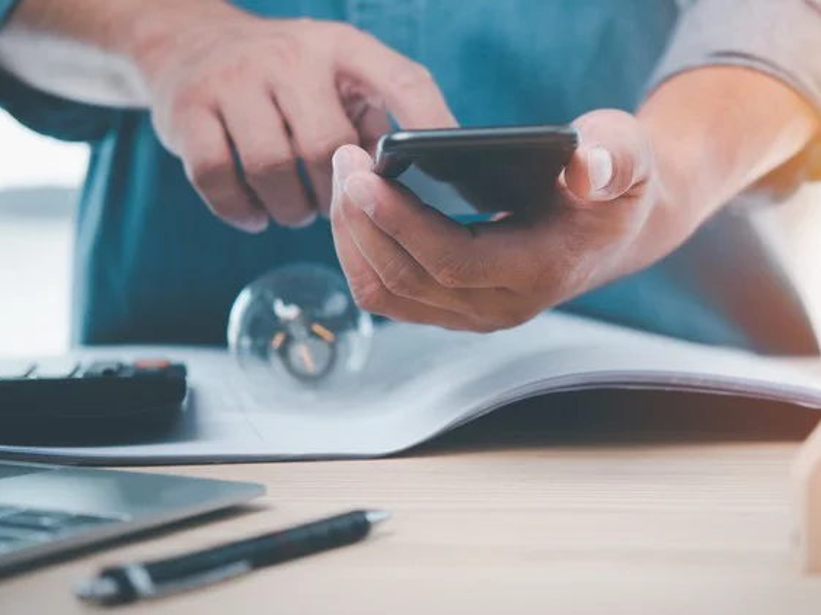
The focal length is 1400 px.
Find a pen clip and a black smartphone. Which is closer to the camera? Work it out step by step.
Pen clip: at (200, 579), depth ≈ 38.8 cm
Black smartphone: at (485, 162), depth ≈ 50.6 cm
Depths: 38.8 < 50.6
Closer to the camera: pen clip
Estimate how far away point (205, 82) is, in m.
0.742
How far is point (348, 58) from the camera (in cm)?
74.4
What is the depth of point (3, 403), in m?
0.593
